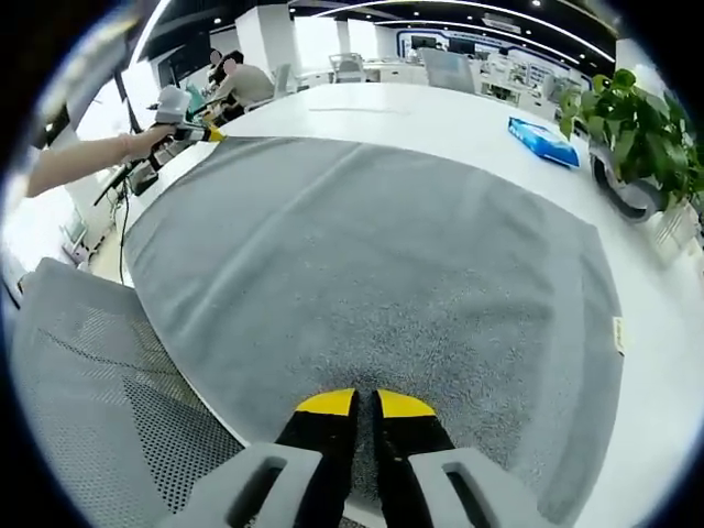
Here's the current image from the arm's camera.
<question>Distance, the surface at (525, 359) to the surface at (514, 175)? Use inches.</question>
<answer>~9.9 in</answer>
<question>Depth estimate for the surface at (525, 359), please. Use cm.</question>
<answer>~11.4 cm</answer>
